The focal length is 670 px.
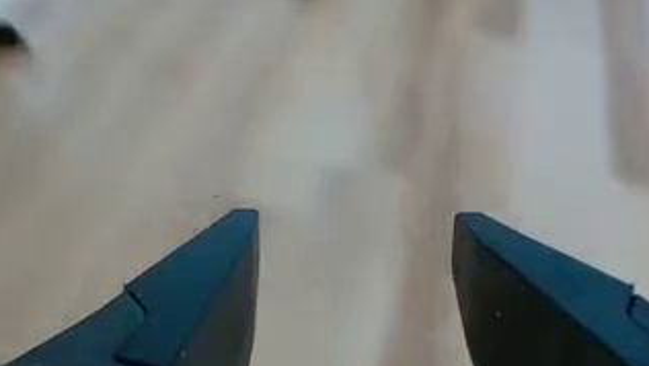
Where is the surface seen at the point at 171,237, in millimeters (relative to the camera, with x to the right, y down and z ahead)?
(-71, 25, 307)

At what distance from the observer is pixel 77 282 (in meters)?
0.292

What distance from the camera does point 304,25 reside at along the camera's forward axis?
420mm

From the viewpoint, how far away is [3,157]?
35.0 centimetres

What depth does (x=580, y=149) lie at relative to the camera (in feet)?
1.089

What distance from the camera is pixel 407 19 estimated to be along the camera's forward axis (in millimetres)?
419

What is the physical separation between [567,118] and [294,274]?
0.168 meters

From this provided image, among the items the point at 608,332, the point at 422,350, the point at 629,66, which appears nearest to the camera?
the point at 608,332

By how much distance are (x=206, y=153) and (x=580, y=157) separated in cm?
18.6

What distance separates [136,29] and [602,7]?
30.0 centimetres

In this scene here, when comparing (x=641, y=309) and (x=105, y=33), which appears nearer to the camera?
(x=641, y=309)

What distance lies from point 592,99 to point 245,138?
0.185 m

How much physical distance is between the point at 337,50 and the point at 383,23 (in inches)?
1.54

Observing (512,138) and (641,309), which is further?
(512,138)

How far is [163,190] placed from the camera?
0.327 meters

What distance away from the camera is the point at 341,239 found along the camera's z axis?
301 millimetres

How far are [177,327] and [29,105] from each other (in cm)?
35.6

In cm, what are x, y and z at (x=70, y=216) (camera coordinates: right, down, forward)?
(-12.3, 1.6, 31.8)

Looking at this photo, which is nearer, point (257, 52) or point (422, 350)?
point (422, 350)

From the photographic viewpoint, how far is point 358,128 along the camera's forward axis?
1.149 feet

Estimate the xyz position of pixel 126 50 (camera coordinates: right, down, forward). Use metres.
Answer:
(-0.127, -0.084, 0.413)

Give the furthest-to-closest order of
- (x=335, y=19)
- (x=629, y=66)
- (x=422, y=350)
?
(x=335, y=19) → (x=629, y=66) → (x=422, y=350)

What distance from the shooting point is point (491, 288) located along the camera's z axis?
0.297 ft
